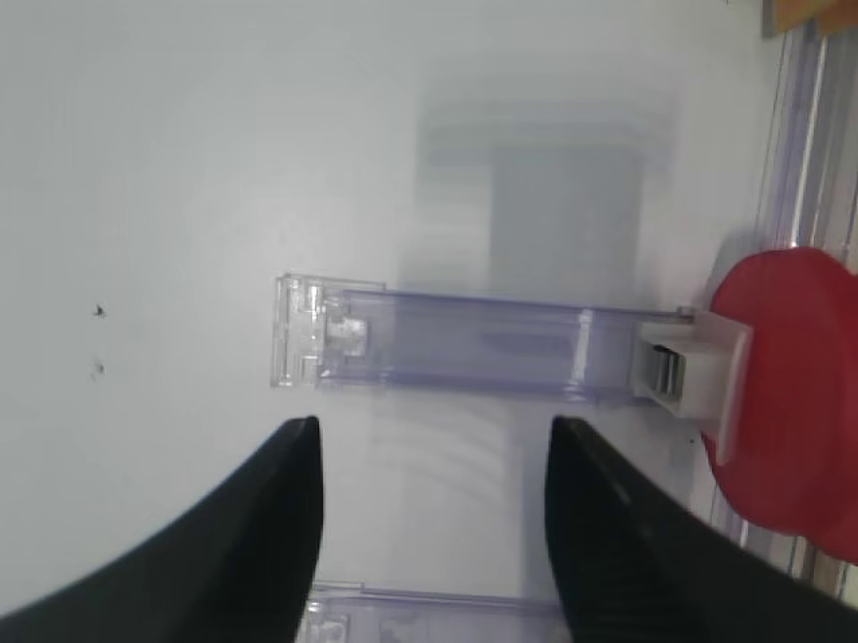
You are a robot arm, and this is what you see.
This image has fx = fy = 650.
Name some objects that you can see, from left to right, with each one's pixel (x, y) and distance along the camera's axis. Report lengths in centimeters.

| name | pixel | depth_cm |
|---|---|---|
| clear plastic rail | [331, 331] | 23.2 |
| white plastic block | [696, 371] | 19.3 |
| red round object | [792, 468] | 16.8 |

